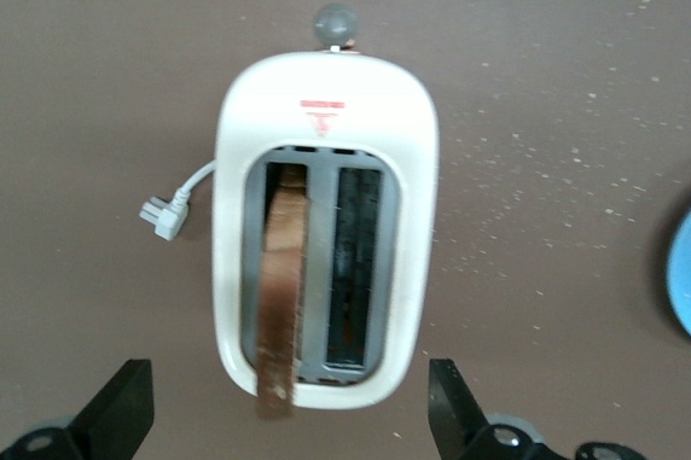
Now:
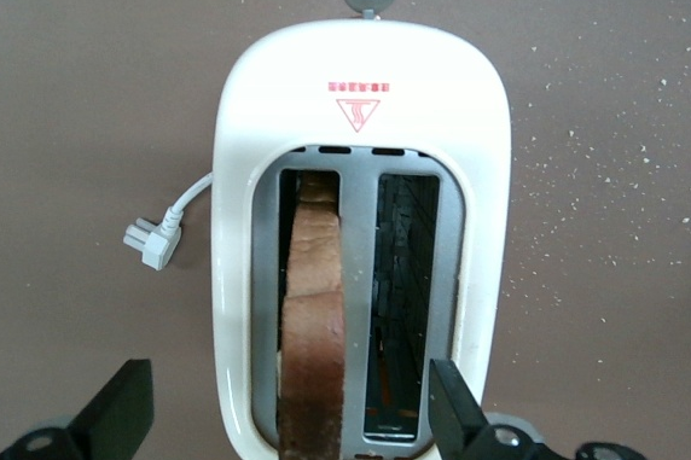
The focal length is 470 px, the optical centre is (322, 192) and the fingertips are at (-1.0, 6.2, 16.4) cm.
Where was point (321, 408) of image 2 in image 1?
[281, 320]
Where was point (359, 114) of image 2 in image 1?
[323, 124]
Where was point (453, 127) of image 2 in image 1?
[392, 135]
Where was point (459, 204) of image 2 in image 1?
[396, 192]
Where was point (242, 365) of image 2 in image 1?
[233, 307]
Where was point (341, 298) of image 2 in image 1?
[302, 254]
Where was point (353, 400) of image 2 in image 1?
[314, 335]
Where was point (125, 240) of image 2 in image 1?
[141, 215]
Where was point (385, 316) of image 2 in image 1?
[352, 281]
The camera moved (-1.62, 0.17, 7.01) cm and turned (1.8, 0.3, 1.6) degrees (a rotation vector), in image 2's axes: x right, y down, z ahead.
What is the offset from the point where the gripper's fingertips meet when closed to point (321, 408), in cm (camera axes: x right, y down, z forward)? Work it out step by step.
Same point in image 1: (281, 320)
Lens distortion: small
Without the rotation = (281, 320) rotated by (-1.8, -0.3, -1.6) degrees = (282, 337)
Shift in y = 337 - 408 = -71 px
Pixels from centre = 337 - 192 = 145 px
Depth = (focal length * move down - pixels from centre * move ahead) / shift = (470 * 0.17 - 145 * 7.01) / (-71) = (79.9 - 1016.45) / (-71) = -936.55 / (-71) = 13.2 cm
Right of the camera = (x - centre x) * depth / focal length = (321 - 322) * 13.2 / 470 = 0.0 cm
Down from the camera = (y - centre y) * depth / focal length = (408 - 192) * 13.2 / 470 = 6.1 cm
From the fingertips = (right, down, depth) - fingertips = (0.0, 6.1, 13.2) - (-1.0, 6.2, 16.4) = (1.0, -0.1, -3.2) cm
Would closing now pinch that exact spot? maybe
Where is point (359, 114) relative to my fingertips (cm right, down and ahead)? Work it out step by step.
Same point in image 1: (323, 124)
Lens distortion: small
Without the rotation = (323, 124) rotated by (-1.8, -0.3, -1.6) degrees = (319, 139)
Shift in x = 319 - 359 = -40 px
Pixels from centre = 319 - 322 = -3 px
Depth = (focal length * move right - pixels from centre * move ahead) / shift = (470 * (-1.62) - (-3) * 7.01) / (-40) = (-761.4 - (-21.03)) / (-40) = -740.37 / (-40) = 18.5 cm
Right of the camera = (x - centre x) * depth / focal length = (359 - 322) * 18.5 / 470 = 1.5 cm
Down from the camera = (y - centre y) * depth / focal length = (114 - 192) * 18.5 / 470 = -3.1 cm
From the fingertips = (right, down, depth) - fingertips = (1.5, -3.1, 18.5) - (-1.0, 6.2, 16.4) = (2.5, -9.3, 2.1) cm
Would closing now pinch that exact spot? no
